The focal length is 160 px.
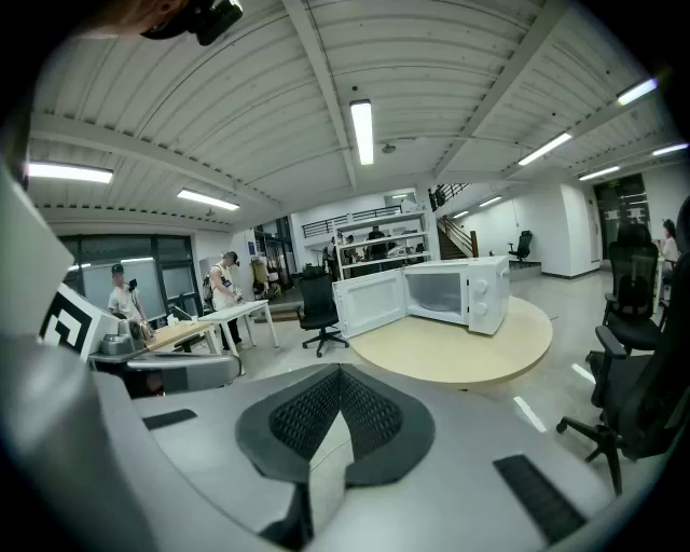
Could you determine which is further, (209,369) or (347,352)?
(347,352)

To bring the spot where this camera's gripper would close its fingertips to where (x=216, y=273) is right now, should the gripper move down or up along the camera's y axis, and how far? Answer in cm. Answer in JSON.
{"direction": "up", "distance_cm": 17.7}

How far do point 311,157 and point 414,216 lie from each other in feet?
7.346

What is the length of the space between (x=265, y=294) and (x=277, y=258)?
1280mm

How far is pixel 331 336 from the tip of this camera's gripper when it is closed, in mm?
2152

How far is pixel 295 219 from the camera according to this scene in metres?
5.042

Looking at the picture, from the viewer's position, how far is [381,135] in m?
1.848

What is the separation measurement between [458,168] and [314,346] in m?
4.666

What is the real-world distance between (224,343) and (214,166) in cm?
277.5

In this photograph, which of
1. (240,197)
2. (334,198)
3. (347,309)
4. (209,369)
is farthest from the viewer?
(334,198)

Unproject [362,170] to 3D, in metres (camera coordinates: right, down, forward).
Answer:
(0.410, -2.213, 2.853)

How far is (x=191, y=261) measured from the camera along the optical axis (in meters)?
3.191

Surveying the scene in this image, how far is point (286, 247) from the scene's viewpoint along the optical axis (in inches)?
209.90

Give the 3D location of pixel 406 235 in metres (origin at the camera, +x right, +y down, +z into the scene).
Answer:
(1.264, -0.911, 2.987)

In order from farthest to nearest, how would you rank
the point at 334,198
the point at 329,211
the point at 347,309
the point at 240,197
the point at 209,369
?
the point at 329,211, the point at 334,198, the point at 240,197, the point at 347,309, the point at 209,369

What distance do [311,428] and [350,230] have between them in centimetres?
362.4

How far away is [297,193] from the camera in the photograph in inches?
133.61

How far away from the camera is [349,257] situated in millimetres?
3505

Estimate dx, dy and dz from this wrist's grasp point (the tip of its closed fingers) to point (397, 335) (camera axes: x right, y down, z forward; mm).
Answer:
(235, 169, 532)

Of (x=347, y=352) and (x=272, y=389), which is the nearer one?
(x=272, y=389)

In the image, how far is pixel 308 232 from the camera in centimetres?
513.8

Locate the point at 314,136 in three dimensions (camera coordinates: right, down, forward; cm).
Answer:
(-37.6, -197.6, 175.4)

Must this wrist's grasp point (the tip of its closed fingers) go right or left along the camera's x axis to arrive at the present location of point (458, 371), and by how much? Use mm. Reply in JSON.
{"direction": "right", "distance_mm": 324}

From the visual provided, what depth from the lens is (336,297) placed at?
2.205ft

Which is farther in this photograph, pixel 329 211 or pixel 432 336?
pixel 329 211

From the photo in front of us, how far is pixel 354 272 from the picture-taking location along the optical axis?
3.833 meters

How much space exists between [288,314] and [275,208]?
2610 mm
